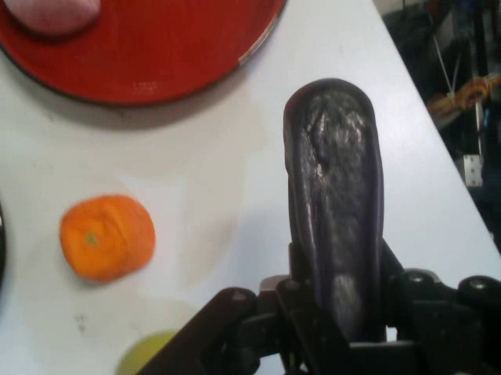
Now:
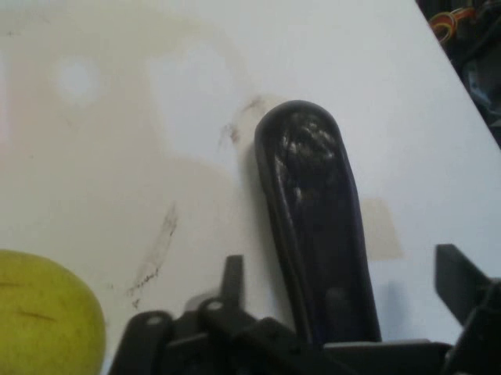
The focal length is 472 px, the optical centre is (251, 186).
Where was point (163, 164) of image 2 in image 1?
[261, 263]
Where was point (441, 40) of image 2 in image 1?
[475, 98]
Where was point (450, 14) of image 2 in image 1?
[484, 78]
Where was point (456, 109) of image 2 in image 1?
[468, 223]
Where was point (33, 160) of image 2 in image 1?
[179, 260]
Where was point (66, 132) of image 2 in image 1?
[199, 241]
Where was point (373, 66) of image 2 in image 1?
[408, 190]
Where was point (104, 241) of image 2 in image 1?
hidden
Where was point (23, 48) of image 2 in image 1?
[169, 182]
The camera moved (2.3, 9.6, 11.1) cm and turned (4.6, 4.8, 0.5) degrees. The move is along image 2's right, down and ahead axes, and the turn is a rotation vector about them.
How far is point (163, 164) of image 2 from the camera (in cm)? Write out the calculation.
Match in image 1: (261, 263)
Lens distortion: small
Corrected for the turn = (261, 263) rotated by (-4.6, -4.8, -0.5) degrees = (222, 303)
Parallax in y = 303 - 164 = 139 px
Pixels from centre = 303 - 186 = 117 px
Depth = (focal length * move down - pixels from centre * move ahead) / parallax = (472 * 9.6 - 117 * 11.1) / 139 = (4531.2 - 1298.7) / 139 = 3232.5 / 139 = 23.3 cm
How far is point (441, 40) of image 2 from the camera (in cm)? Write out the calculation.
Match in image 1: (475, 98)
Lens distortion: small
Corrected for the turn = (475, 98) rotated by (-4.6, -4.8, -0.5) degrees = (425, 137)
Parallax in y = 137 - 40 = 97 px
Pixels from centre = 137 - 186 = -49 px
Depth = (focal length * move down - pixels from centre * move ahead) / parallax = (472 * 9.6 - (-49) * 11.1) / 97 = (4531.2 - (-543.9)) / 97 = 5075.1 / 97 = 52.3 cm
